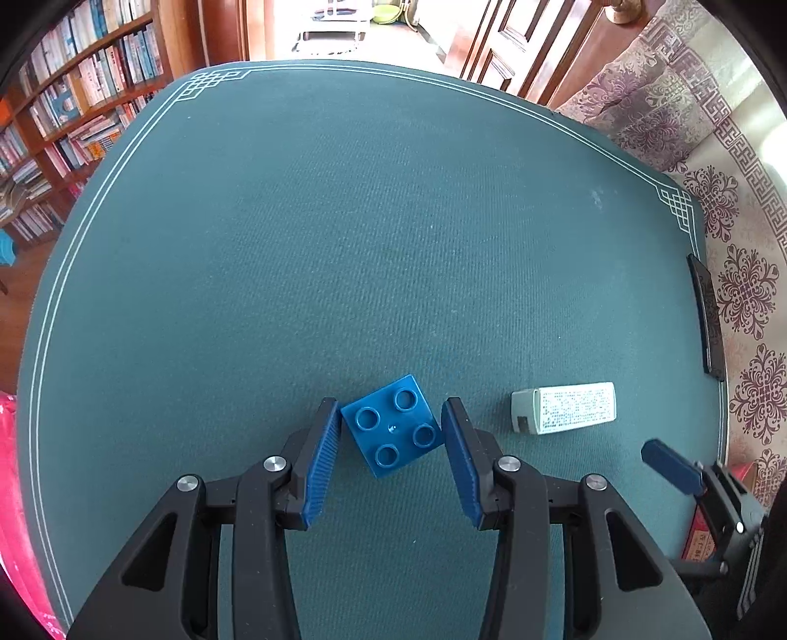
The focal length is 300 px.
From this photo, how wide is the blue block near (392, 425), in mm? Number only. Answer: 31
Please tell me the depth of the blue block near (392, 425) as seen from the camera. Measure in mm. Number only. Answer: 111
